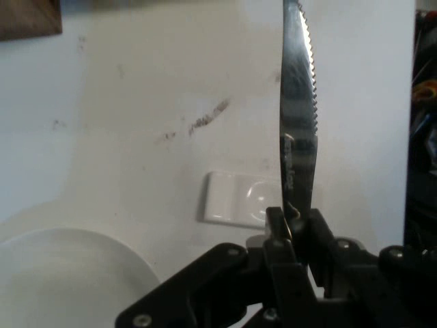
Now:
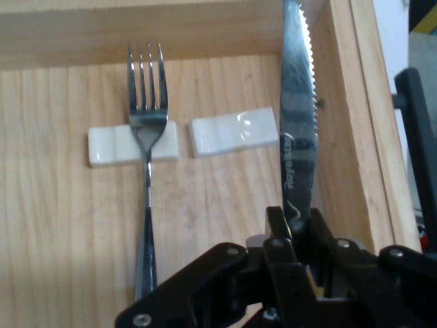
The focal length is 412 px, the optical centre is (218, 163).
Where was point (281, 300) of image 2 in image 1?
on the gripper
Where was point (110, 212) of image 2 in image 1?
out of view
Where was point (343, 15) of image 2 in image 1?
out of view
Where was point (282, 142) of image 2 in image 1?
moved
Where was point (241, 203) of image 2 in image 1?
out of view
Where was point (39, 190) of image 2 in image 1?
out of view
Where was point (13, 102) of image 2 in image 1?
out of view
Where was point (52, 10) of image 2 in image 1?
out of view
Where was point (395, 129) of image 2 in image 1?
out of view
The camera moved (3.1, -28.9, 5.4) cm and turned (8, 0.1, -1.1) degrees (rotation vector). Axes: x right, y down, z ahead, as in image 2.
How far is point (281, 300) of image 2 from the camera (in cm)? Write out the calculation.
Match in image 1: it moves with the camera, so can't triangulate
Depth by eye ≈ 10.2 cm
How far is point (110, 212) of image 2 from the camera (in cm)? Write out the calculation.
Match in image 1: out of view, so can't triangulate
Depth by eye ≈ 34.9 cm
